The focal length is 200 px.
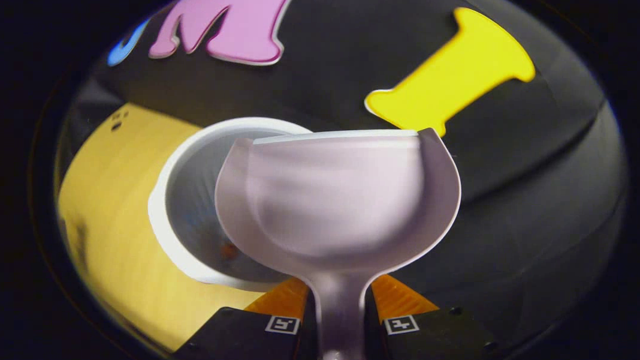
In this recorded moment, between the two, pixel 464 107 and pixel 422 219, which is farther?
pixel 464 107

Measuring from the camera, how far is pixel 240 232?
0.136 m

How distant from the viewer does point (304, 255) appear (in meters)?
0.146

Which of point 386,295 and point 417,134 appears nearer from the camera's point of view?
point 386,295

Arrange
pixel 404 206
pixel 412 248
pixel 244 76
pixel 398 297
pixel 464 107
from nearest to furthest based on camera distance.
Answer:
pixel 398 297 < pixel 412 248 < pixel 404 206 < pixel 464 107 < pixel 244 76

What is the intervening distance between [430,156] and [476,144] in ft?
0.869

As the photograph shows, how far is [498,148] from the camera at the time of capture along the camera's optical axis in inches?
10.56

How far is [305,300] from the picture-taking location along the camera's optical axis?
0.090 m

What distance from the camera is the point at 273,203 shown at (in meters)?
0.174

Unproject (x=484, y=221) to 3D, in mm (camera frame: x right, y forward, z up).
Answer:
(364, 302, -104)

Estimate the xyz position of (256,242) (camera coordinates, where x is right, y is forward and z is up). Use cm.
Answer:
(-5.1, 13.8, -5.4)

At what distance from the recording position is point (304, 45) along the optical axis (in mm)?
243

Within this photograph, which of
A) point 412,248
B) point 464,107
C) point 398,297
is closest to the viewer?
point 398,297

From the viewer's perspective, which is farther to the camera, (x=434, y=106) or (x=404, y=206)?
(x=434, y=106)

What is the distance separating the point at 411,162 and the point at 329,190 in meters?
0.085

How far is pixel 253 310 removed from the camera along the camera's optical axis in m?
0.077

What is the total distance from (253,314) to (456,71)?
0.406 metres

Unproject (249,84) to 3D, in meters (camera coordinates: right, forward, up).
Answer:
(-0.148, 0.327, 0.219)

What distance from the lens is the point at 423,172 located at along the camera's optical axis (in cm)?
16.4

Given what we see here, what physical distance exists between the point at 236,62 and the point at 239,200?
328 millimetres

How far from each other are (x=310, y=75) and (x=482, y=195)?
457mm

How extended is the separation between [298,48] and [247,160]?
0.236 m

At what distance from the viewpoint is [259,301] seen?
0.289 feet
